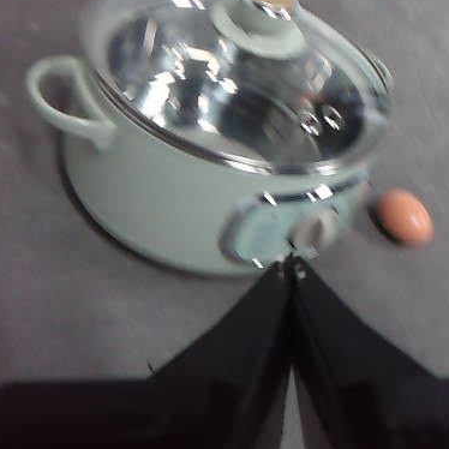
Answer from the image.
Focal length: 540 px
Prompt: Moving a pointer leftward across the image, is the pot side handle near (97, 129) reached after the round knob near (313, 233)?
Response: yes

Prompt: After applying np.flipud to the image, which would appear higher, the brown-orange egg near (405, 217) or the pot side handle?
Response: the brown-orange egg

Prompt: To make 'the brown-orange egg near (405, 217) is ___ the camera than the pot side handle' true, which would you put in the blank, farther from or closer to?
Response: farther from

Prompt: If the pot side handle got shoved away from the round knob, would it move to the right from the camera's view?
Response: no

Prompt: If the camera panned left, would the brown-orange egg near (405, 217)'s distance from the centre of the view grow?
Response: yes

